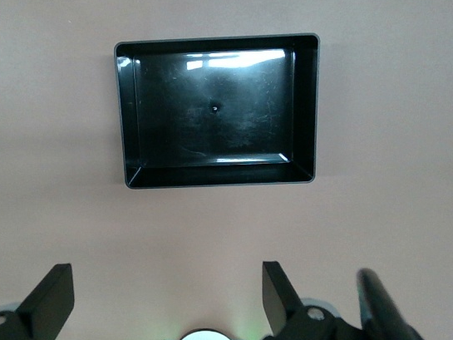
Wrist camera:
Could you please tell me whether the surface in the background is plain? Yes, it is plain.
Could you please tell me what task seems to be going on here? Perhaps approaching an empty tray; the exact task is unclear.
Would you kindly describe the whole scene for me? An empty black rectangular tray with glossy reflections sits on a plain beige surface. Dark gripper parts are visible along the bottom edge. A bright white rounded shape is partly in view between them.
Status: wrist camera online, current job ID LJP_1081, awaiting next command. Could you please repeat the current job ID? LJP_1081
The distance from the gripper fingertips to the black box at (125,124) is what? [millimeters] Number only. 434
